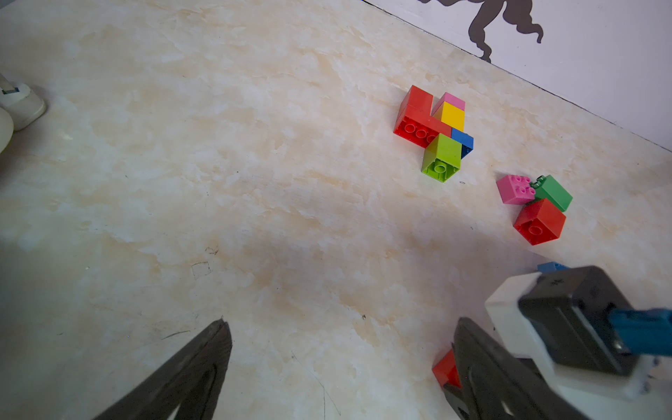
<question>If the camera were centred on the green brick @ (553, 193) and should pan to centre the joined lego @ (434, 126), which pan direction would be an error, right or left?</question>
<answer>Right</answer>
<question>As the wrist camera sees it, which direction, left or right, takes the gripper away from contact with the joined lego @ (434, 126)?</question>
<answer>Left</answer>
